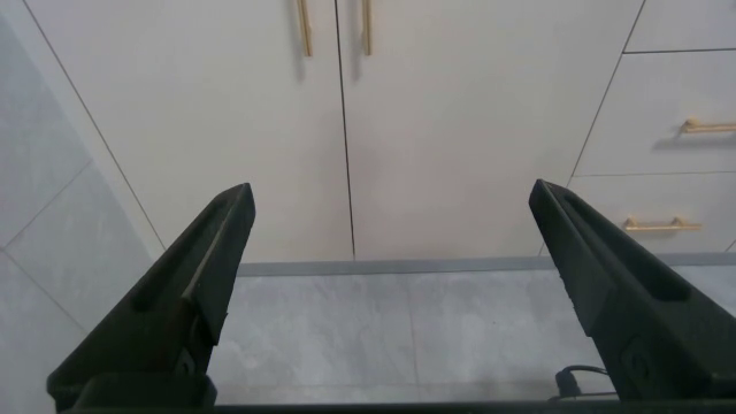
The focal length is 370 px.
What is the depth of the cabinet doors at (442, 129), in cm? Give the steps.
Real size ≈ 40.9 cm
Edge pixels: (347, 129), (588, 129)
Size in pixels = 588 - 347 = 241 px
Depth = focal length · real size / size in pixels = 370 · 40.9 / 241 = 62.8 cm
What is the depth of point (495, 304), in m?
0.891
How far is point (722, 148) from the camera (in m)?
0.674
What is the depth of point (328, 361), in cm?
80.0
